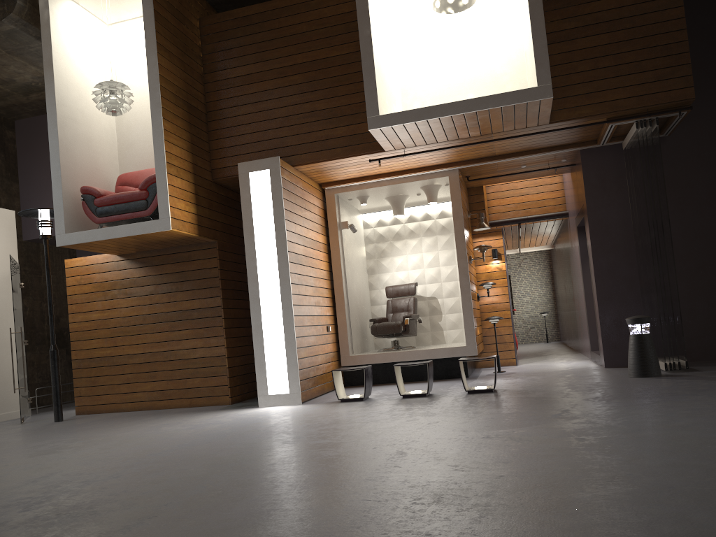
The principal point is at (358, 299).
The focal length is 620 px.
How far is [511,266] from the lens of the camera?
59.0 ft

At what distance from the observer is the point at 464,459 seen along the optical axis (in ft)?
12.2

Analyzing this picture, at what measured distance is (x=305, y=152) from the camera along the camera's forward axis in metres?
8.14

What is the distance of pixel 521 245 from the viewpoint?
49.8 ft

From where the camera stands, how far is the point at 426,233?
10.7 m

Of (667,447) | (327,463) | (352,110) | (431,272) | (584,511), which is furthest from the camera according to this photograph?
(431,272)

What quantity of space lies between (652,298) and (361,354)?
401 cm

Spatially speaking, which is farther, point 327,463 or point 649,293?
point 649,293

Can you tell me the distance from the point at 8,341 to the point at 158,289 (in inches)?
106

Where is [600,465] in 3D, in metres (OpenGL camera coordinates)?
(1.28, -0.88, -3.27)

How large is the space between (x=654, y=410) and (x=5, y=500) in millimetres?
4564

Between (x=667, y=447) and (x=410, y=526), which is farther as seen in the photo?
(x=667, y=447)

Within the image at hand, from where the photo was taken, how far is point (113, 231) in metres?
7.50

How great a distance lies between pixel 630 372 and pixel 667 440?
11.9ft

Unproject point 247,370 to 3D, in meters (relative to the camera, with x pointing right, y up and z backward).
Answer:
(-1.59, -1.03, -8.91)

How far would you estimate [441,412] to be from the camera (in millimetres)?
5729

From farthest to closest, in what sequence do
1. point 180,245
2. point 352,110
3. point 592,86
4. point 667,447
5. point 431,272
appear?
point 431,272, point 180,245, point 352,110, point 592,86, point 667,447

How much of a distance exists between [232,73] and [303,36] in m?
1.10

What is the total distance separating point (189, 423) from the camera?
22.1 ft

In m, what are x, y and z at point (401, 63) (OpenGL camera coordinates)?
(0.60, 3.30, -8.65)

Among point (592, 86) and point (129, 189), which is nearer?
point (592, 86)

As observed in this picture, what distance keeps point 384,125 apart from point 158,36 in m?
3.04

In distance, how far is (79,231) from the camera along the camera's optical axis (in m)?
7.62
